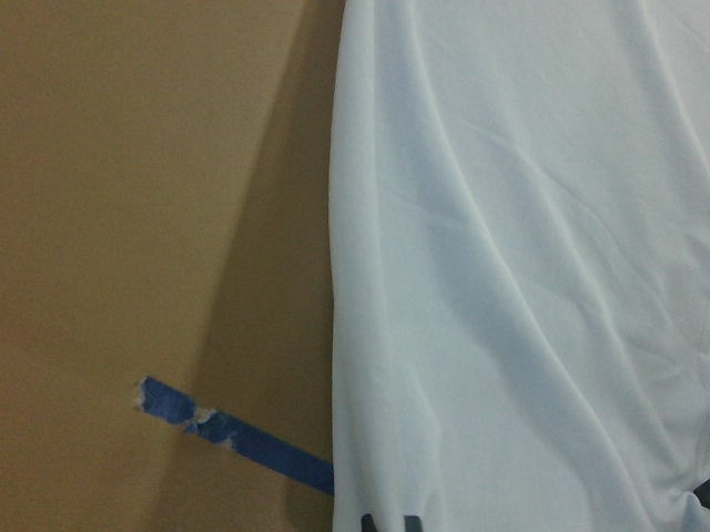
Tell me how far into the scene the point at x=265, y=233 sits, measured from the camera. About 7.4 inches
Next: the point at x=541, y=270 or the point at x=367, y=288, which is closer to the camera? The point at x=367, y=288
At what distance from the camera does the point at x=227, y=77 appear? About 7.3 inches
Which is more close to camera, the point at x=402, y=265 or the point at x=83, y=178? The point at x=83, y=178
